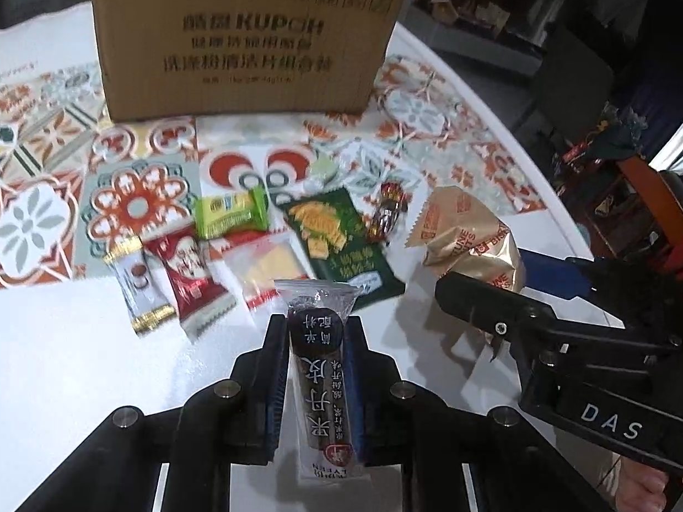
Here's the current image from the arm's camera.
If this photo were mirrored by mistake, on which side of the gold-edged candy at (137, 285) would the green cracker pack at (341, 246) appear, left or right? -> left
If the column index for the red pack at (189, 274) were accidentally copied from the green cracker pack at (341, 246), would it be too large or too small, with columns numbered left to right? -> too large
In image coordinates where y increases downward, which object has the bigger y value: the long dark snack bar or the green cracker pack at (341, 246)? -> the long dark snack bar
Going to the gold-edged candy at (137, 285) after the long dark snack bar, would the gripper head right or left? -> left
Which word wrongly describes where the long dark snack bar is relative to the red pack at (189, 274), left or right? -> left
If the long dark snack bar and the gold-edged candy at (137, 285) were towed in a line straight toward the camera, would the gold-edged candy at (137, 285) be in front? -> no
